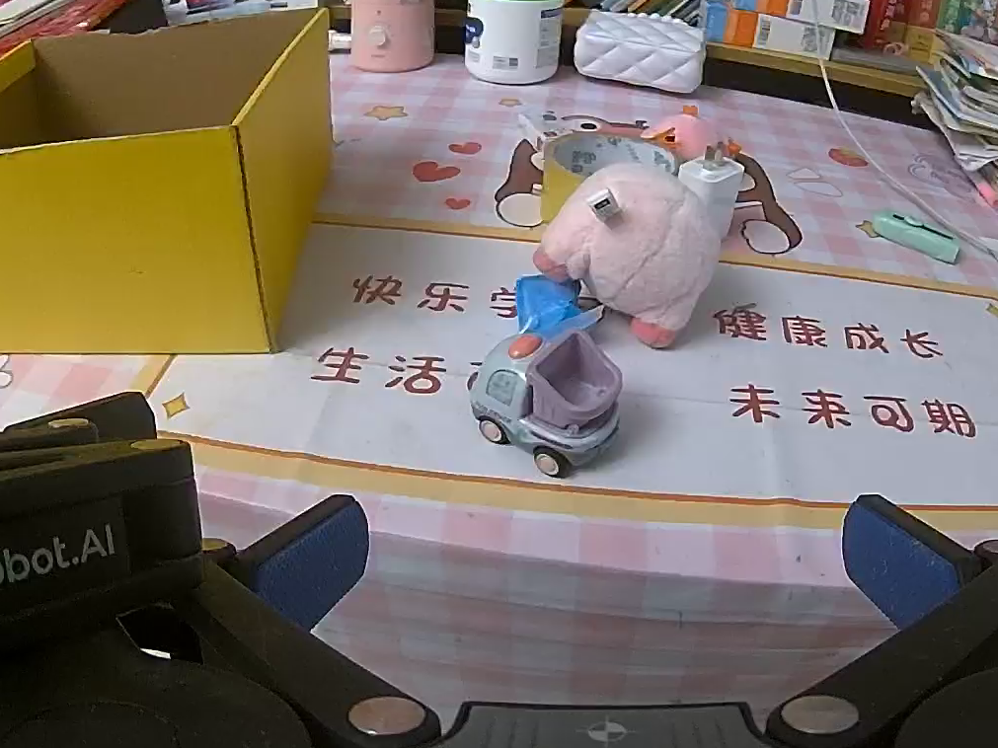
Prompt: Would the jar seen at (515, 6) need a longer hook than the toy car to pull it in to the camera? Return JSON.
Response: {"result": "yes"}

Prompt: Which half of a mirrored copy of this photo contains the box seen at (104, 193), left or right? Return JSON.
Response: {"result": "right"}

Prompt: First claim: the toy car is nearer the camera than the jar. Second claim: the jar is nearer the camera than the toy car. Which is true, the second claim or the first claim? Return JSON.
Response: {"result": "the first claim"}

